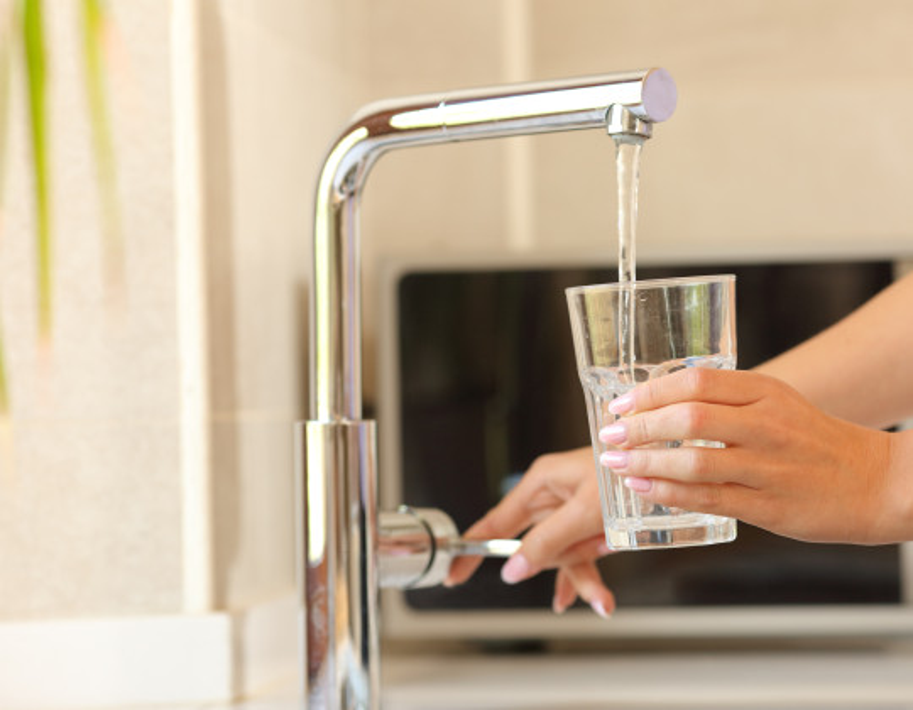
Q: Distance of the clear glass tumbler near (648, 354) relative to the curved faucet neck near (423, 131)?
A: About 0.188 m
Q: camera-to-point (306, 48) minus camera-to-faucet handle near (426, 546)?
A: About 0.443 m
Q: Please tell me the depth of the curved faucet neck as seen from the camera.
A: About 1.051 m
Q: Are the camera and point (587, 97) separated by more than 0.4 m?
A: Yes
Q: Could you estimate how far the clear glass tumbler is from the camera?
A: About 0.953 m
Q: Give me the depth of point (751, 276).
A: About 1.540 m
